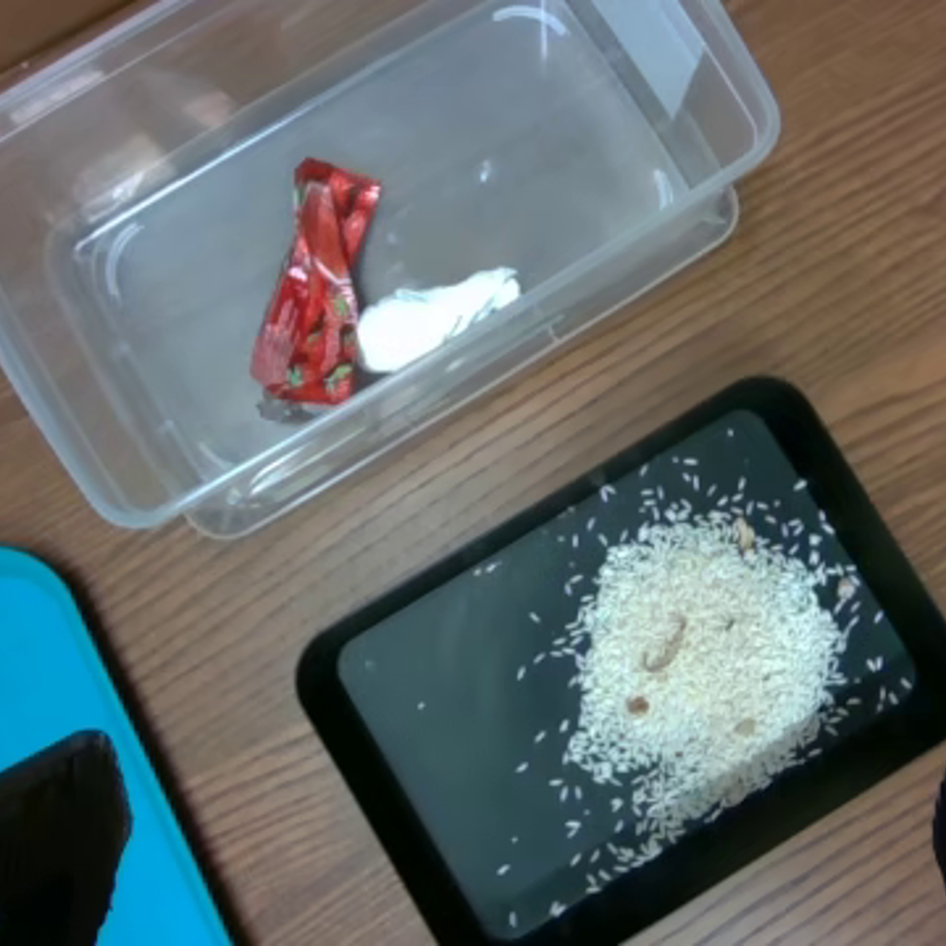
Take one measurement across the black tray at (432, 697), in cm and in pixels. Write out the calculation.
True size ≈ 28.3 cm
Opposite edges: (381, 840), (888, 536)
Size in the image = √((888 − 381)² + (840 − 536)²) = 591 px
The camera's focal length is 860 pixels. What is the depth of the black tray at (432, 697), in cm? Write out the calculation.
Distance = focal length × true size ÷ size in the image = 860 × 28.3 ÷ 591 = 41.2 cm
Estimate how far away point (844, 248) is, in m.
0.443
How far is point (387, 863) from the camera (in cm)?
41.7
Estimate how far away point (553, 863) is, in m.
0.415
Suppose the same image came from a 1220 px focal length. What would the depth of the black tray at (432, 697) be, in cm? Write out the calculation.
Distance = focal length × true size ÷ size in the image = 1220 × 28.3 ÷ 591 = 58.4 cm
